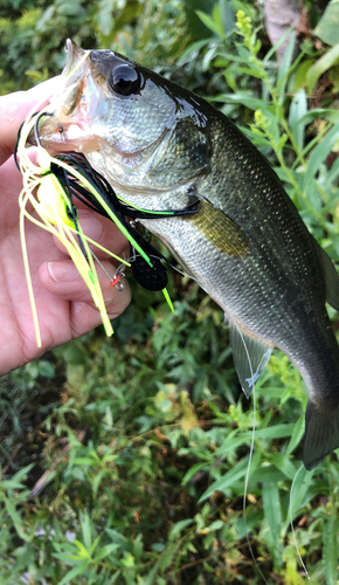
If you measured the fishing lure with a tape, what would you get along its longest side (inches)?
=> 4.1 inches
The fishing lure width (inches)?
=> 2.0 inches
